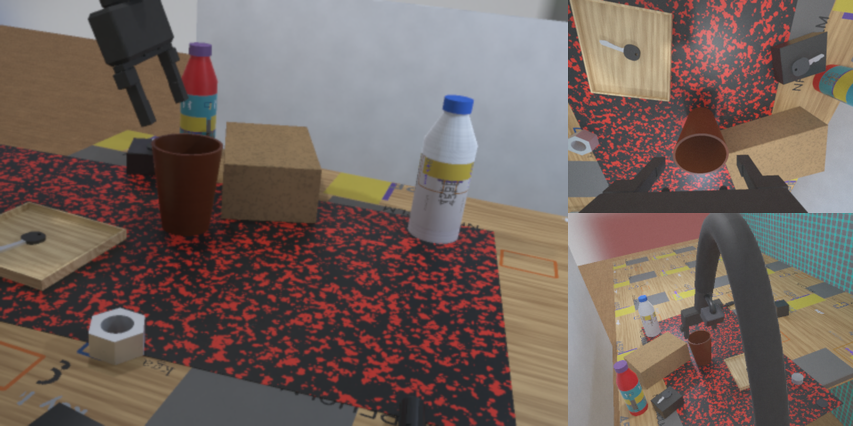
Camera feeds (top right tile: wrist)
**Question:** I need to know: is the nut at 585,138 over 11 cm from the camera?
**Answer:** Yes

**Question:** Can you tell how far the key at 626,50 is from the camera (centimeters)? Reply in plain English.
**Answer:** It's about 19.5 cm away.

**Question:** Can you tell how far the tray at 621,33 is from the camera (centimeters)? Reply in plain English.
**Answer:** Around 18.9 cm.

**Question:** Depth of the box at 778,145 minus depth of pixel 702,0 (centimeters)? Reply in plain English.
**Answer:** Depth difference is 3.3 cm.

